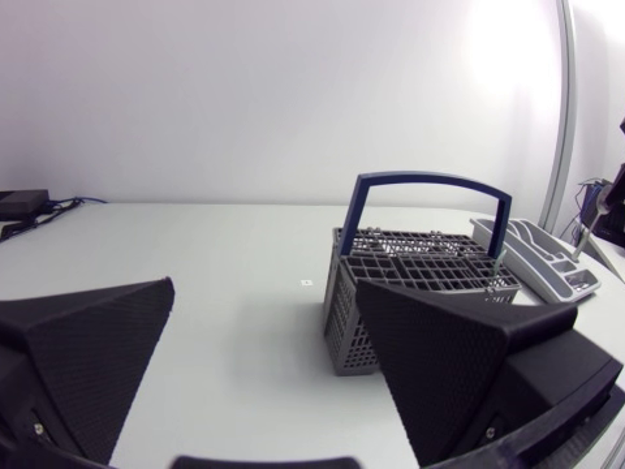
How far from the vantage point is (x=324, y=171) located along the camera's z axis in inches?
31.89

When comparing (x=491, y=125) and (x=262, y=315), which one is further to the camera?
(x=491, y=125)

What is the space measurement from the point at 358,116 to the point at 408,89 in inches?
7.27

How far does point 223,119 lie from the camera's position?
2.231 feet

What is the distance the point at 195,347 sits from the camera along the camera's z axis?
314 millimetres

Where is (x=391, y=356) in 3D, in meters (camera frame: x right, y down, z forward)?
(0.026, 0.039, 0.086)

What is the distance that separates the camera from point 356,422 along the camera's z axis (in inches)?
9.92

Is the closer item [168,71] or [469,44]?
[168,71]

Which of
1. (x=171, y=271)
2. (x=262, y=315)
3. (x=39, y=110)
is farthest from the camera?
(x=39, y=110)

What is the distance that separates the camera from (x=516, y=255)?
0.539 metres

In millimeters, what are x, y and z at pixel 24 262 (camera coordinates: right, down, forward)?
(-538, 69, 358)

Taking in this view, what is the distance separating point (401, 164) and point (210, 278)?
0.661 metres

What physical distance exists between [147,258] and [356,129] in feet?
2.028

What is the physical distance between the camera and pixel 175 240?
21.44 inches

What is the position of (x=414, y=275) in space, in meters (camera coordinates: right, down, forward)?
(0.110, 0.044, 0.302)

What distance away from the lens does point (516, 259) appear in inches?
21.34

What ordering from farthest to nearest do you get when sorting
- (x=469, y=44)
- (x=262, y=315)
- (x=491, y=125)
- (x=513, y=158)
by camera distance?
(x=513, y=158)
(x=491, y=125)
(x=469, y=44)
(x=262, y=315)

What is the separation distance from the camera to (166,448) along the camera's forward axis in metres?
0.188

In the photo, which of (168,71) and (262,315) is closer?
(262,315)

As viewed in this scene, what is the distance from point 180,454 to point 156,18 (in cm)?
84.6

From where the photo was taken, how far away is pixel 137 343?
0.072 meters

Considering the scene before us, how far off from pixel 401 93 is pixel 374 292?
82.0cm

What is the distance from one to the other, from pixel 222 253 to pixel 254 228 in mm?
137
